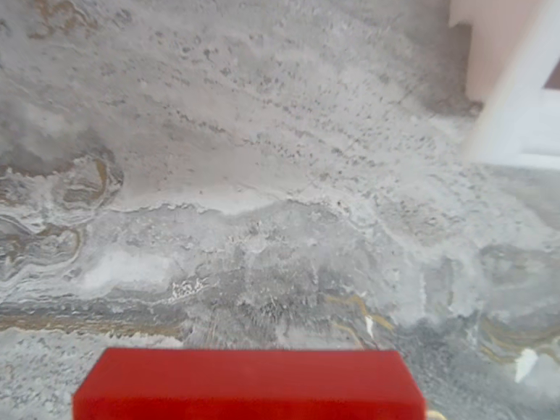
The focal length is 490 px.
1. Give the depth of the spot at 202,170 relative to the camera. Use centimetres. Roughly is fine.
That's 19 centimetres.
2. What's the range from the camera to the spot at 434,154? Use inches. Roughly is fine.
Somewhere near 8 inches.
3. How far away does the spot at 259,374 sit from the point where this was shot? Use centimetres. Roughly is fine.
Around 10 centimetres.
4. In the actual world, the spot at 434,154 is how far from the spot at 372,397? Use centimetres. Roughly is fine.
Approximately 13 centimetres.
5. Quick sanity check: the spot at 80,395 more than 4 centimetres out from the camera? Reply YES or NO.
YES
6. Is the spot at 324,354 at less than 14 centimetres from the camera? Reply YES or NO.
YES
